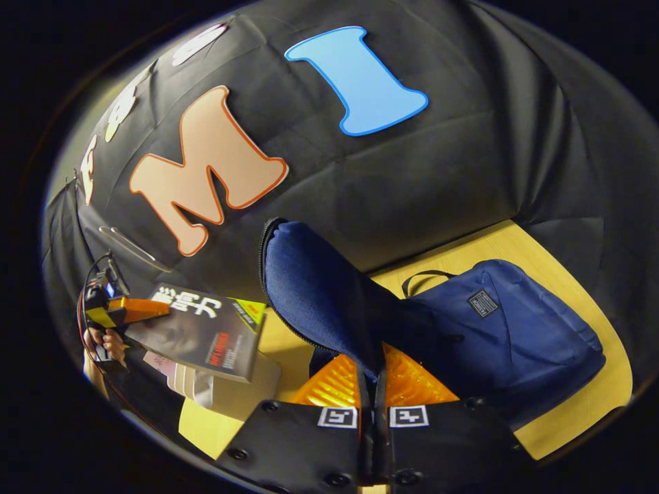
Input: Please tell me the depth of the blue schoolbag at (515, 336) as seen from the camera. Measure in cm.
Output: About 18.2 centimetres
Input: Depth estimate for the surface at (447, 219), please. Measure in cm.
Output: About 40.9 centimetres
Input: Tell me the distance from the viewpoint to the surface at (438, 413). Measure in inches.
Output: About 2.0 inches
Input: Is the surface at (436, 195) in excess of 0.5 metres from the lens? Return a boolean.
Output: False
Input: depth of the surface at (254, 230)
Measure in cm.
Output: About 45.0 centimetres
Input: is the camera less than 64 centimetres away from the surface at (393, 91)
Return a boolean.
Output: True
